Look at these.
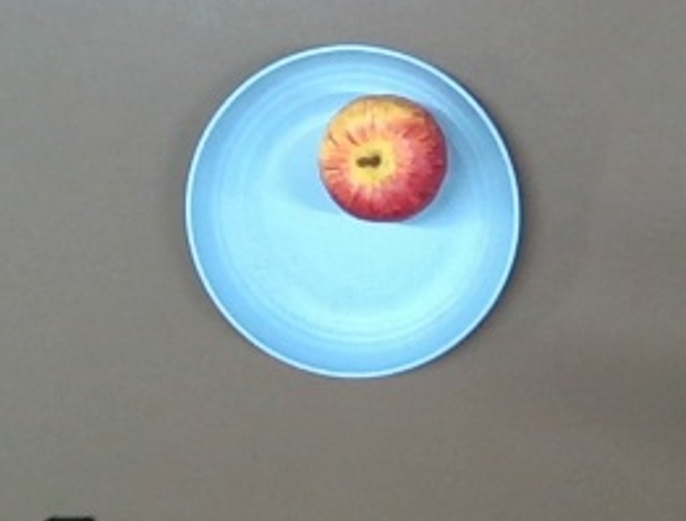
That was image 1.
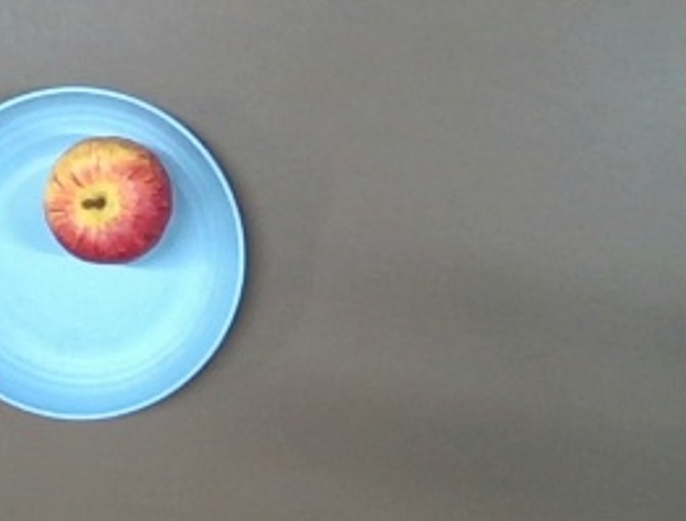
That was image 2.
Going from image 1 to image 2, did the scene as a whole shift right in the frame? no
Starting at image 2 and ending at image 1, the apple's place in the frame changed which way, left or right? right
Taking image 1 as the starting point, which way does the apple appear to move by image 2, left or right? left
